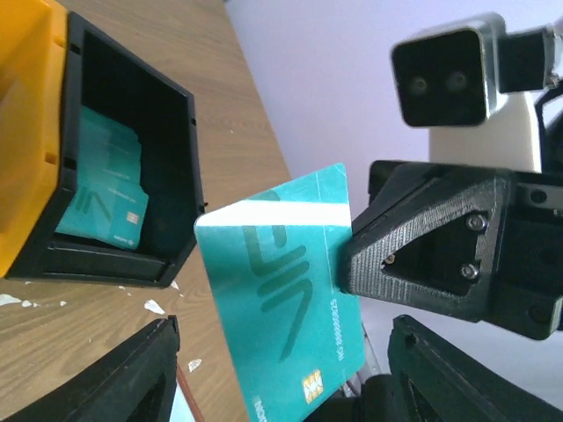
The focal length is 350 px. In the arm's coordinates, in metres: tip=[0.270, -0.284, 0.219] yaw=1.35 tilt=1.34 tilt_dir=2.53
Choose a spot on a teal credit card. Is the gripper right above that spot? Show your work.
Teal credit card: at (270, 245)
Going straight down, the gripper lands at: (257, 344)
Gap right in the picture ≈ -0.015 m (as if seen from straight overhead; perspective puts the point's pixel right of the landing spot)
Gap up in the picture ≈ 0.020 m
Picture right, in the arm's axes = (cos(yaw), sin(yaw)) = (cos(1.35), sin(1.35)) = (0.219, 0.976)
Picture up, in the arm's axes = (-sin(yaw), cos(yaw)) = (-0.976, 0.219)
Move = gap right × picture right + gap up × picture up = -0.015 × (0.219, 0.976) + 0.020 × (-0.976, 0.219) = (-0.023, -0.010) m
New position = tip + move = (0.270, -0.284) + (-0.023, -0.010) = (0.247, -0.294) m
Length of the move = √((-0.023)² + (-0.010)²) = 0.025 m
Lined up (within 0.02 m)? 0.025 ≥ 0.02, so no
